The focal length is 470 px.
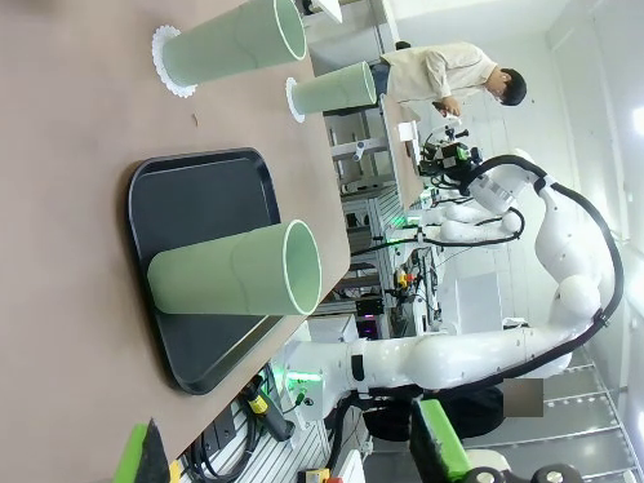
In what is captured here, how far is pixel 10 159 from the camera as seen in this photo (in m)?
0.298

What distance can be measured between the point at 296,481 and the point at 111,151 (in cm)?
89.9

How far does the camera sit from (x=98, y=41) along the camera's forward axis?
0.402 m

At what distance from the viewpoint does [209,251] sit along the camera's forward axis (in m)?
0.421

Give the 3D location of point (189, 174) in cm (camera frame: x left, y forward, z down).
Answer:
(15.7, 53.7, -8.0)

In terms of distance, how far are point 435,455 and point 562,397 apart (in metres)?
4.800

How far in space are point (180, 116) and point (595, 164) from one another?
451.5 cm

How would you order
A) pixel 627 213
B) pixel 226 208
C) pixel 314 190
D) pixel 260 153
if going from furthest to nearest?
1. pixel 627 213
2. pixel 314 190
3. pixel 260 153
4. pixel 226 208

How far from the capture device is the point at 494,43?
4.286 metres

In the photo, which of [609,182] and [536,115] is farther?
[536,115]

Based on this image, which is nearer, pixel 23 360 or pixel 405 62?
pixel 23 360

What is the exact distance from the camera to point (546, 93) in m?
4.251

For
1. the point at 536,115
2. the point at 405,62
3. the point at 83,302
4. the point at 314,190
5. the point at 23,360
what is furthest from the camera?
the point at 536,115

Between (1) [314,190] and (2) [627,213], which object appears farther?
(2) [627,213]

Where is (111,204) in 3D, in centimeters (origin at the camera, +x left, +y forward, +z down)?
(19.8, 41.1, -3.6)

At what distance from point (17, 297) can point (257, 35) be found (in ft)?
1.169

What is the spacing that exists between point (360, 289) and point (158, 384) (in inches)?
77.56

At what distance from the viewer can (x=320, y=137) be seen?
3.722ft

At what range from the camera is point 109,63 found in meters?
0.419

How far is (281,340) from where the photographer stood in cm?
73.5

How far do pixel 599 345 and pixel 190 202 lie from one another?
192.30 inches

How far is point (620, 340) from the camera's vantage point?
3748 millimetres

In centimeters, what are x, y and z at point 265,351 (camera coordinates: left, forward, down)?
(8.2, 67.0, 16.2)
